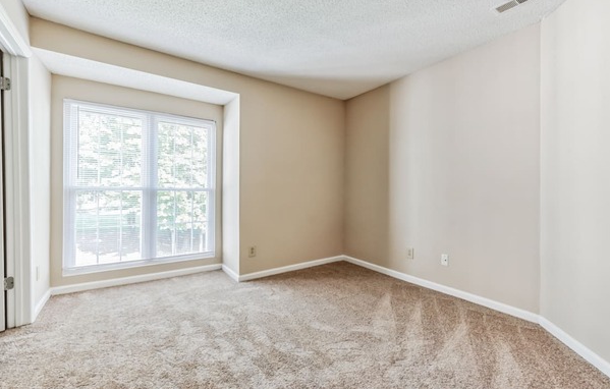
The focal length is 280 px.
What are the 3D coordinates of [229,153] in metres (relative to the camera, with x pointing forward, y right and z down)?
(3.76, -0.98, -0.54)

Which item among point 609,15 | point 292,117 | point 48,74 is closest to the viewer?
point 609,15

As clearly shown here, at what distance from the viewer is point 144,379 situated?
1.69 meters

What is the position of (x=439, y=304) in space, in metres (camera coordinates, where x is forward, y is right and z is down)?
(2.68, 1.28, 1.05)

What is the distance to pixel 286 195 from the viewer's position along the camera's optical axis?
3.88m

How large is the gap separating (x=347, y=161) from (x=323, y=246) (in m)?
1.35

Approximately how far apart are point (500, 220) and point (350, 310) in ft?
5.20

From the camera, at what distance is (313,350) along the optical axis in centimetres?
196

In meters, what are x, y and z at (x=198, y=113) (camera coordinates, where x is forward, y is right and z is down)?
(3.77, -1.40, -1.06)

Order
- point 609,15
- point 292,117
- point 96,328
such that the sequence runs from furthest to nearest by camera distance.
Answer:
point 292,117
point 96,328
point 609,15

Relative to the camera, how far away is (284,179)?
3.86 meters

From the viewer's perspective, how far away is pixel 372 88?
3.85 m

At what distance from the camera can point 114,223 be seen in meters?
3.30

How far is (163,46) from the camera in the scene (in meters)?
2.82

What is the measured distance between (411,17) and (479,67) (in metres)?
0.94

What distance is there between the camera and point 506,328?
2.20 meters

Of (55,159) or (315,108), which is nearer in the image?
(55,159)

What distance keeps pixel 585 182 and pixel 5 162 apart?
13.7ft

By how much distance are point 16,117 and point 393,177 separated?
3614 mm

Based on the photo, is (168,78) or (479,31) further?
(168,78)

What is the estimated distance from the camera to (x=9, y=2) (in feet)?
6.32

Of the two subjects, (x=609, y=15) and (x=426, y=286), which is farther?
(x=426, y=286)

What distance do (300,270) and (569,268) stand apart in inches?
110
